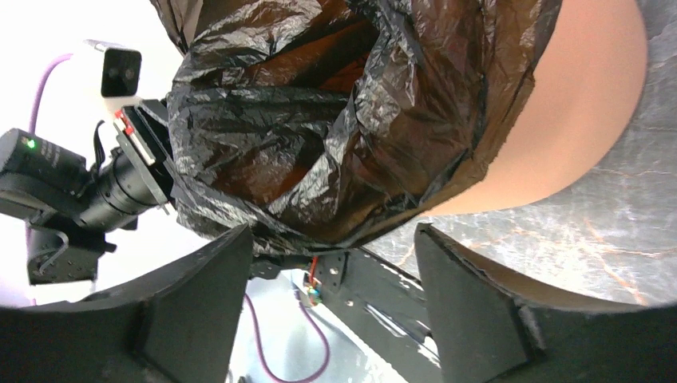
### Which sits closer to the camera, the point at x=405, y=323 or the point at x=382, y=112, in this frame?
the point at x=382, y=112

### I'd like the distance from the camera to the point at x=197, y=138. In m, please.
0.198 m

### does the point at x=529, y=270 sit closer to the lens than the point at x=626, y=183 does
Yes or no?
no

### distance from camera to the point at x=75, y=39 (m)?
0.581 m

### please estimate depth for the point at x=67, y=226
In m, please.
0.321 m

